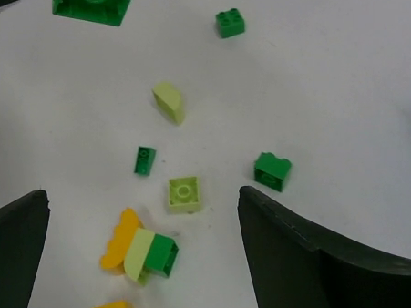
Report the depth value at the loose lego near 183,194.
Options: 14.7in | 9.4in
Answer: 14.7in
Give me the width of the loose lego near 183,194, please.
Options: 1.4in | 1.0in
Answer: 1.4in
